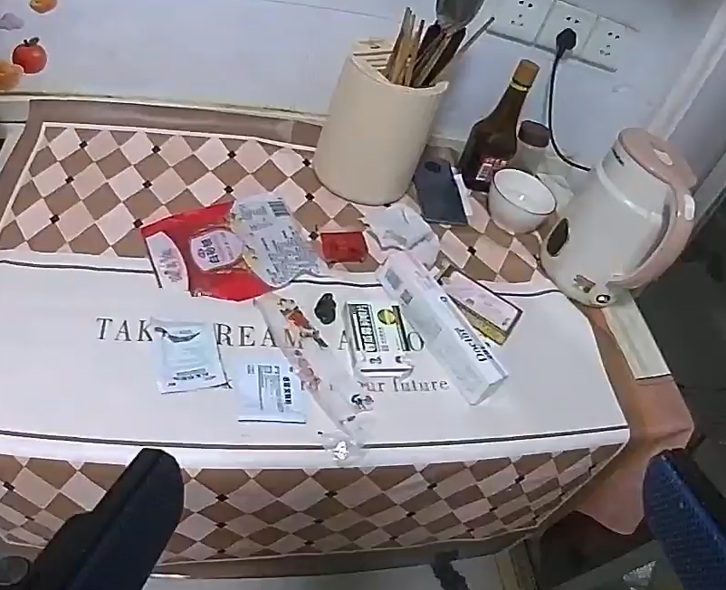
What depth would a depth sensor at the camera report for the spot at (123, 51)? Measure in inches. roughly 29.8 in
I'm checking: the spot at (301, 109) further than 20 in from the camera? yep
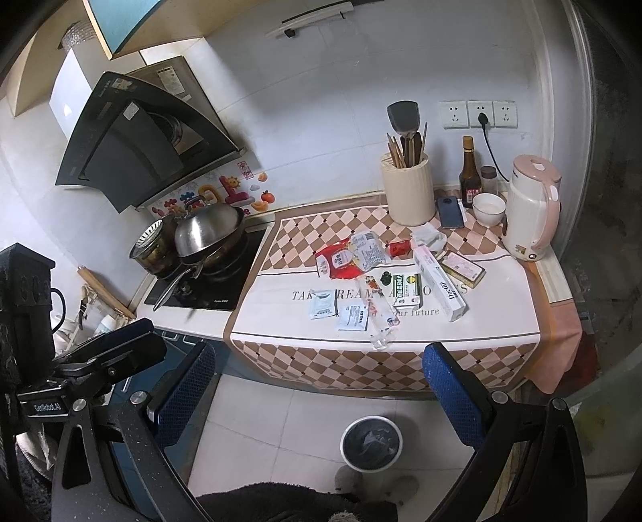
What depth would a depth sensor at the camera report for the spot at (213, 402)? Measure in inches. roughly 57.3 in
I'm checking: the spot at (175, 113) further than 46 in from the camera? nope
